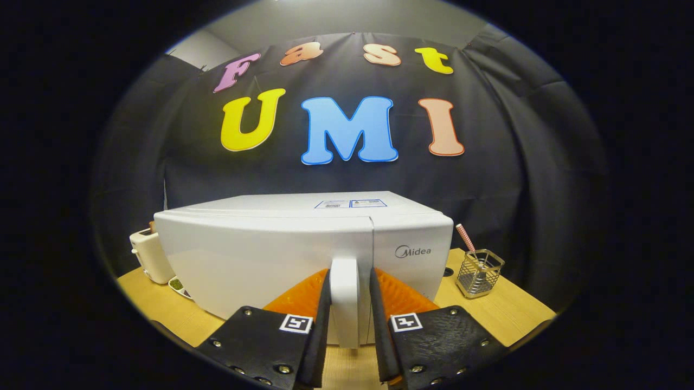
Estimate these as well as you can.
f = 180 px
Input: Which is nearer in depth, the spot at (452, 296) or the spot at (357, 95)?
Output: The spot at (452, 296).
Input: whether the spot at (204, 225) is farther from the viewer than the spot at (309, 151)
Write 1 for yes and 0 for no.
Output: 0
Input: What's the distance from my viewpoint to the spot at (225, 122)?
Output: 22.4 in.
